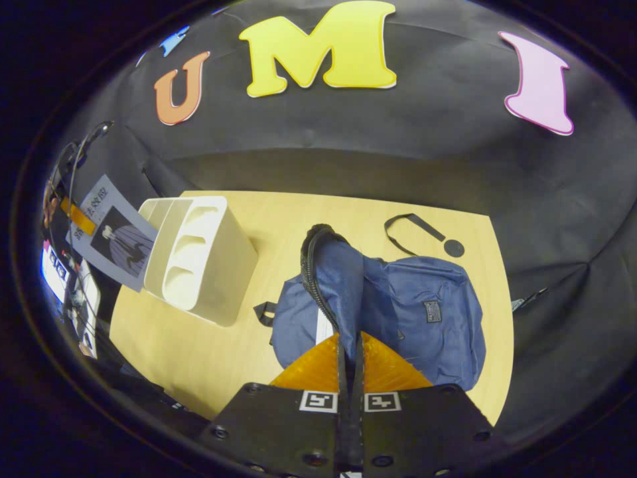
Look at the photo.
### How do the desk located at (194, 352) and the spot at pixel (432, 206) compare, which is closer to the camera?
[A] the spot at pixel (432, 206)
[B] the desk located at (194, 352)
B

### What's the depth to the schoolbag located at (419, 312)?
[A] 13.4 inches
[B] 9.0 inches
A

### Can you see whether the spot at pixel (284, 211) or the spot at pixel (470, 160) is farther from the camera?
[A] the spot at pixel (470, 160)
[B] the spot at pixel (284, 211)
B

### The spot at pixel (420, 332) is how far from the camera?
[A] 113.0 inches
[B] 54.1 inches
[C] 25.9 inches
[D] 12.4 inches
D

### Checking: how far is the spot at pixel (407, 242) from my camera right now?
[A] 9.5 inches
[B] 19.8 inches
B

